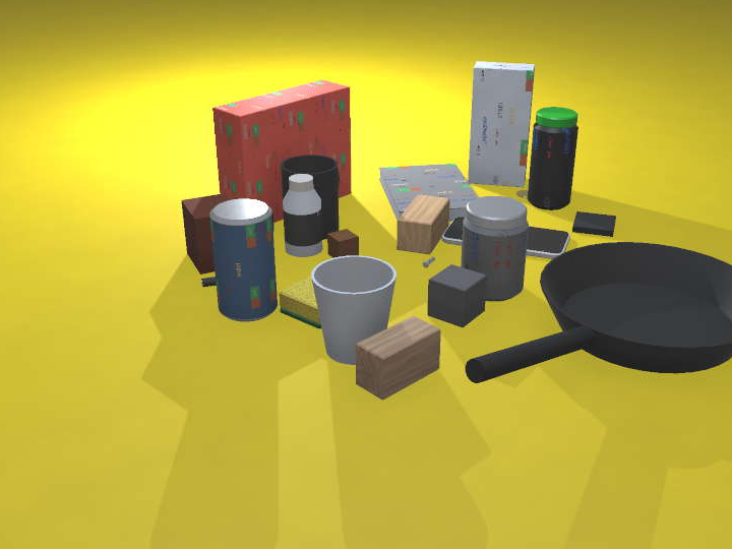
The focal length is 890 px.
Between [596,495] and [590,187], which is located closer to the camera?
[596,495]

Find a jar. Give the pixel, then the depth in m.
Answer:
(496, 244), 0.980 m

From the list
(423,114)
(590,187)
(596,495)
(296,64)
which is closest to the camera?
(596,495)

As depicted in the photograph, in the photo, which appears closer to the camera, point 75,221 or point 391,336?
point 391,336

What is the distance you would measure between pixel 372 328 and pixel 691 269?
1.326 feet

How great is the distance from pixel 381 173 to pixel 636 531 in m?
0.767

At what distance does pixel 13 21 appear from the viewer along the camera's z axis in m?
2.456

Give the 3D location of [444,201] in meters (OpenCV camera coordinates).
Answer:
(0.104, -0.096, 1.174)

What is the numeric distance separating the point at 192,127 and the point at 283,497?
1.018 metres

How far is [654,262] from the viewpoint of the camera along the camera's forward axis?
104.7cm

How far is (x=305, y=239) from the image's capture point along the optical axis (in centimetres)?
111.5

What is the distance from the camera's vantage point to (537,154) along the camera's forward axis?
1.229 meters

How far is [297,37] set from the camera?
2.279 m

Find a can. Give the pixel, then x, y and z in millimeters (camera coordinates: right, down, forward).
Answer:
[244,259], at (-128, -16, 942)

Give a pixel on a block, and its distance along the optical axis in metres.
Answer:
(456, 295), 0.953 metres

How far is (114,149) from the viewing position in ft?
4.915

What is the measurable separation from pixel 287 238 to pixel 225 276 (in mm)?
182

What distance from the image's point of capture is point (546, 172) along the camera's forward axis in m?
1.230

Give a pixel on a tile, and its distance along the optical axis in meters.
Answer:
[594,224], 1.193 meters

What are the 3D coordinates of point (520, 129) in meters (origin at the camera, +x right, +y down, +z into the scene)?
(0.225, -0.212, 1.299)

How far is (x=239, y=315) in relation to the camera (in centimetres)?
97.3
